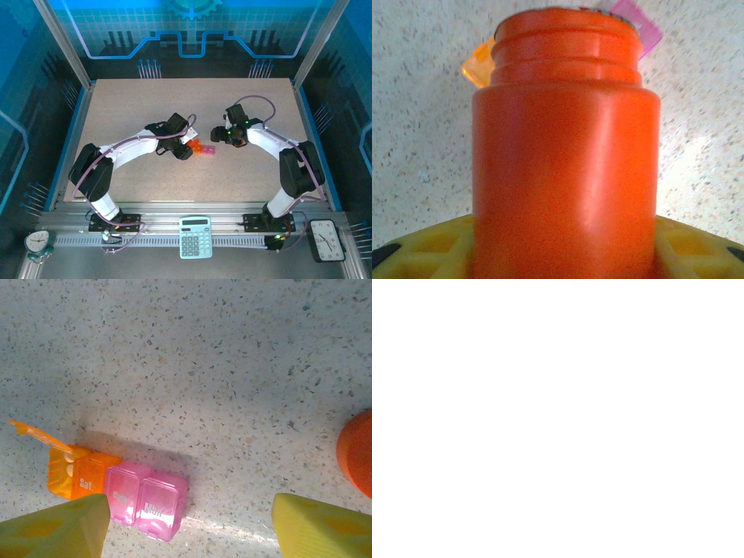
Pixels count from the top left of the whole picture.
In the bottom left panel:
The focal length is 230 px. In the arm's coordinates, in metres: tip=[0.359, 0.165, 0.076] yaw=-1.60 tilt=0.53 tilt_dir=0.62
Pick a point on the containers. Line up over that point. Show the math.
Containers: at (116, 491)
Spot straight below the gripper: (221, 467)
Offset right in the picture ≈ -0.071 m
Offset up in the picture ≈ -0.018 m
Picture right, in the arm's axes = (cos(yaw), sin(yaw)) = (cos(-1.60), sin(-1.60)) = (-0.029, -1.000)
Picture up, in the arm's axes = (-sin(yaw), cos(yaw)) = (1.000, -0.029)
Move = offset right × picture right + offset up × picture up = -0.071 × (-0.029, -1.000) + (-0.018) × (1.000, -0.029) = (-0.016, 0.072) m
Target = tip + move = (0.359, 0.165) + (-0.016, 0.072) = (0.343, 0.237) m
Length of the move = √((-0.016)² + 0.072²) = 0.074 m
Lined up before the move (within 0.02 m)? 0.074 ≥ 0.02, so no
